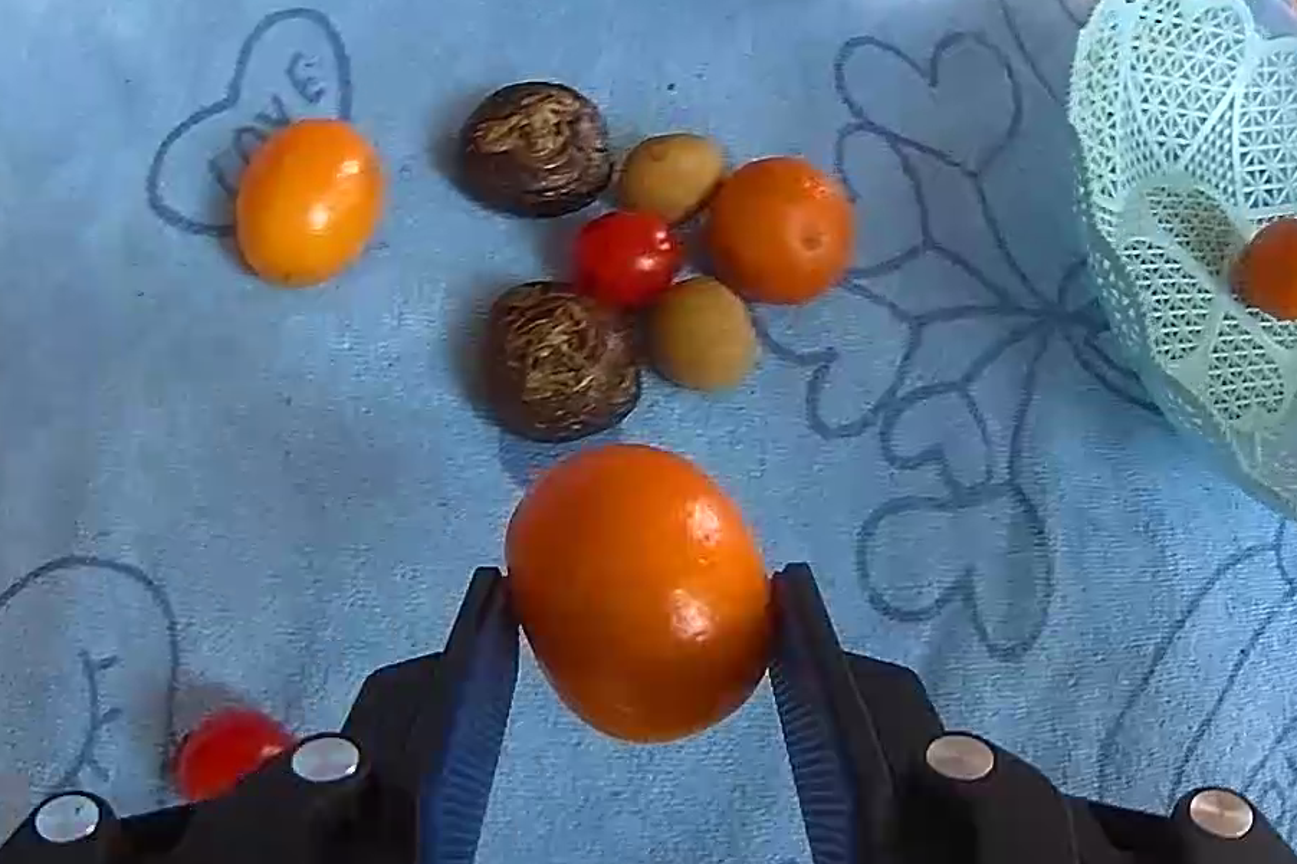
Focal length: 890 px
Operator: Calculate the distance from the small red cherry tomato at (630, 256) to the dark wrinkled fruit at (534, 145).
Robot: My estimate is 3.9 cm.
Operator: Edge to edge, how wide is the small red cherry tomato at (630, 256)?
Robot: About 2.7 cm, judging by the image.
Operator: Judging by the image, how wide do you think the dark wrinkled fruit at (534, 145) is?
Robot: roughly 4.0 cm
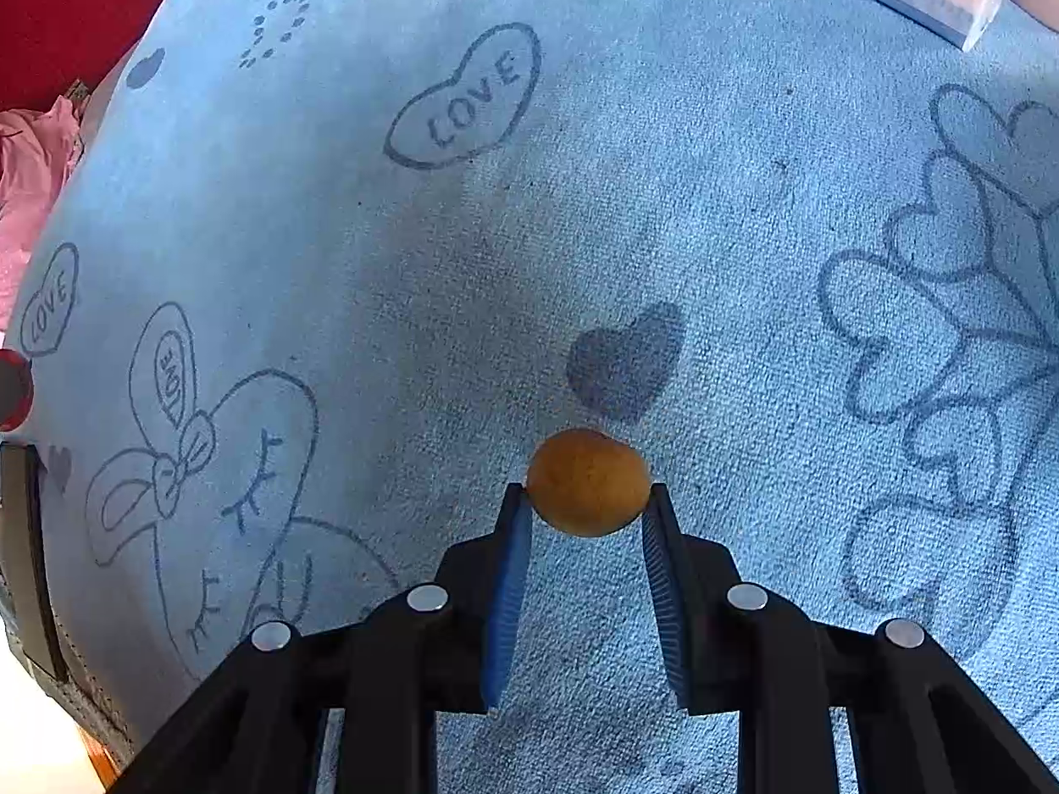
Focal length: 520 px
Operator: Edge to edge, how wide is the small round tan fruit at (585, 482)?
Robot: About 2.6 cm, judging by the image.
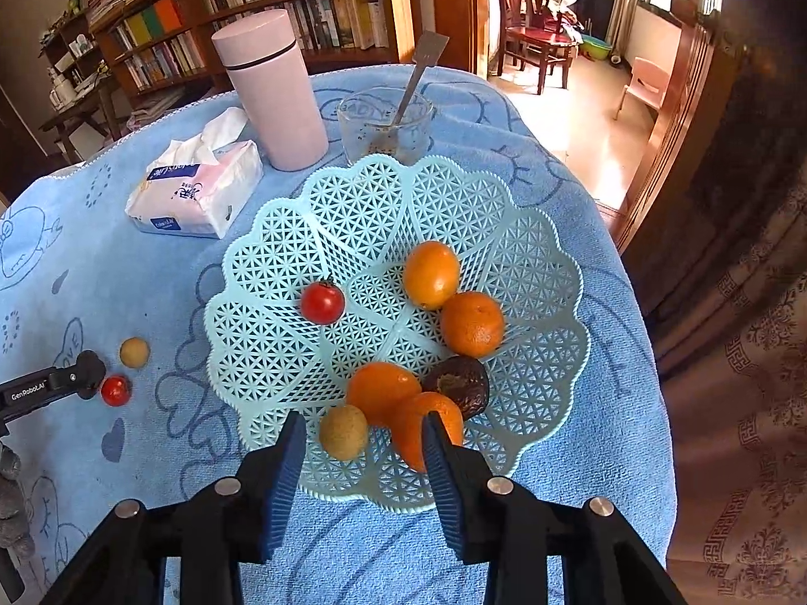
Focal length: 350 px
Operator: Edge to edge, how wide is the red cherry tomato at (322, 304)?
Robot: About 2.9 cm, judging by the image.
